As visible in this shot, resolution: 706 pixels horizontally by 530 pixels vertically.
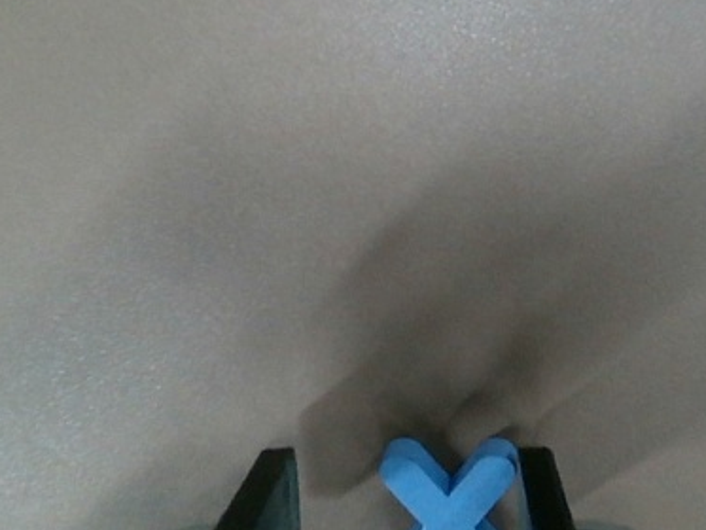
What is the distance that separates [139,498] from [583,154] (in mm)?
123

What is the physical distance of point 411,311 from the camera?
0.501ft

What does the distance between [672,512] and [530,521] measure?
45mm

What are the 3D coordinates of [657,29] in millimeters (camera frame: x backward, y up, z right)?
(-131, 45, 58)

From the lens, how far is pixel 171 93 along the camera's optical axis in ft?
0.490

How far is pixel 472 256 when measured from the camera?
5.81 inches

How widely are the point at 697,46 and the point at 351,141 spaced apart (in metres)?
0.070

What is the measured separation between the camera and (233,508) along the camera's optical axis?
0.453 ft

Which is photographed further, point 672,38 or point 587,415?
point 587,415

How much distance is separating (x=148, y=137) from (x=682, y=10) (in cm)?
10.8

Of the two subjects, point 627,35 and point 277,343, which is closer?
point 627,35

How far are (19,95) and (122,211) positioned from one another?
0.099ft

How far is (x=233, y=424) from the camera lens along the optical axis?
0.542ft

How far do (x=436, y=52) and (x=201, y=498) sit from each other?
4.31 inches

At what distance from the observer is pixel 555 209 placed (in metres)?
0.142

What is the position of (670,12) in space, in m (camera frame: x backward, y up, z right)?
(-0.129, 0.048, 0.060)

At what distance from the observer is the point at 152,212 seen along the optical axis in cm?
15.6

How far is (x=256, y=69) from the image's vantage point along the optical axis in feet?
0.477

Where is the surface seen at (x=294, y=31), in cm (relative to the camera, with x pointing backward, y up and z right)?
(-14.2, 4.6, -1.1)

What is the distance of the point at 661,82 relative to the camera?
133 millimetres

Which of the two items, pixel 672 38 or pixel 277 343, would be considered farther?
pixel 277 343
